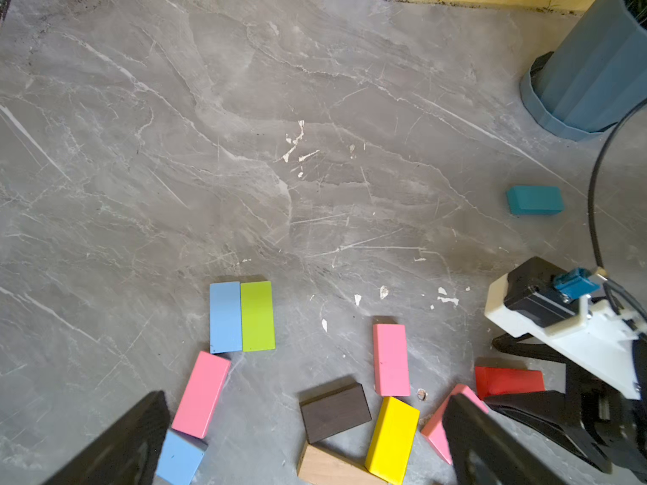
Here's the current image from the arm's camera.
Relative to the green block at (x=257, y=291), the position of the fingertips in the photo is lower.
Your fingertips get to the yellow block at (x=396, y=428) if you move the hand 8.6 cm right, 16.3 cm down and 9.7 cm forward.
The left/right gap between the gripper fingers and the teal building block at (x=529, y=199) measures 27.5 cm right.
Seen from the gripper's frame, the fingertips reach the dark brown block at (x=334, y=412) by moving 3.0 cm right, 15.0 cm down and 10.3 cm forward.
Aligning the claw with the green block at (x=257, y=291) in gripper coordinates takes 4.2 cm left and 7.3 cm down.
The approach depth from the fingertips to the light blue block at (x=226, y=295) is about 16.3 cm.
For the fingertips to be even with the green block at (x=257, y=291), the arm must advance 16.7 cm.
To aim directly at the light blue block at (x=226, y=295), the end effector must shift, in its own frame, down.
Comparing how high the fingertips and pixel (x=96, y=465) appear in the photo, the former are higher.
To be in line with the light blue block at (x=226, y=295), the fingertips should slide 7.1 cm left.
